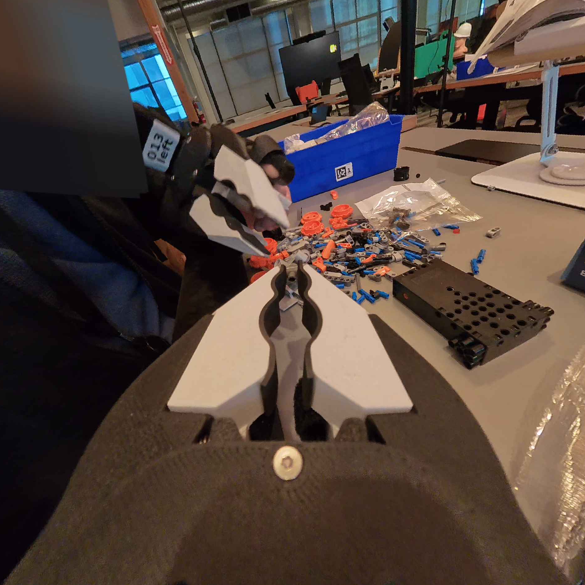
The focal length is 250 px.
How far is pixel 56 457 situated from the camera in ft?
0.64

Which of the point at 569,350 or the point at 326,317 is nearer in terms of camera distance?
the point at 326,317

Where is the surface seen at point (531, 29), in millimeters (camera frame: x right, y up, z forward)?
(304, 334, 316)

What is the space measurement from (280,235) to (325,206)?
0.393 ft

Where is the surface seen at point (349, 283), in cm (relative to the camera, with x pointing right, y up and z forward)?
(7.0, 1.2, 30.4)

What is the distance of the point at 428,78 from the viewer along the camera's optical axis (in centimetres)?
209.4

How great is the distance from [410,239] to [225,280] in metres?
0.26

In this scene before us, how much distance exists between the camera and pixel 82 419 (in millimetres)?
210

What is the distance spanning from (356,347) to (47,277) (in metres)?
0.27

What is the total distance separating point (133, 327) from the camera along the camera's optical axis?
288 mm

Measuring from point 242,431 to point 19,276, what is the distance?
242mm

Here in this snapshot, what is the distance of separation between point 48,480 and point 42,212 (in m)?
0.23

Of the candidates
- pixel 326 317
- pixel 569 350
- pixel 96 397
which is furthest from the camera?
pixel 96 397

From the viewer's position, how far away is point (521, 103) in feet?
8.38

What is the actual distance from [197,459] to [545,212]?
18.11 inches

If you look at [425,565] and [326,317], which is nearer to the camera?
[425,565]

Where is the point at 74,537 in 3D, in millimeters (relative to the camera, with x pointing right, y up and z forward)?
(-35, -39, 40)

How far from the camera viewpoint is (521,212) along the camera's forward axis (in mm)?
336

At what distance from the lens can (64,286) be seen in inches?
8.70

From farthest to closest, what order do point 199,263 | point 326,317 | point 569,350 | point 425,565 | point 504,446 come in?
1. point 199,263
2. point 569,350
3. point 504,446
4. point 326,317
5. point 425,565

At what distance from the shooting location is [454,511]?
0.144 feet

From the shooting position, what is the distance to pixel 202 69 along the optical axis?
6.927 feet

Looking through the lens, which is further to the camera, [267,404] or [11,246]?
[11,246]
